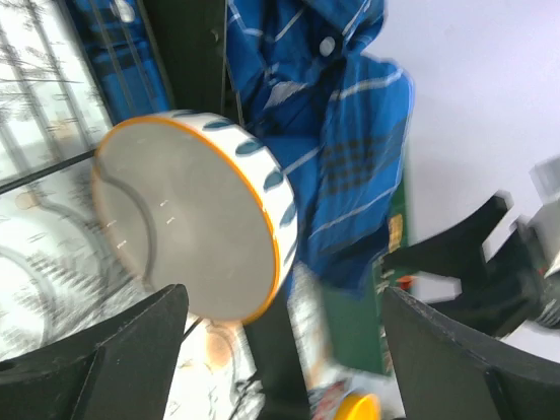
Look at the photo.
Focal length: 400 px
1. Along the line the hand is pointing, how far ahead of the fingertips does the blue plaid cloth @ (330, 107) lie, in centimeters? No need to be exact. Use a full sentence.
The along-axis distance from the fingertips to the blue plaid cloth @ (330, 107) works out to 15 centimeters.
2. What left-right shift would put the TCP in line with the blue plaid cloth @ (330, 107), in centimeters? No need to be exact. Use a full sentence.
Measured left/right from the fingertips, the blue plaid cloth @ (330, 107) sits 3 centimeters to the right.
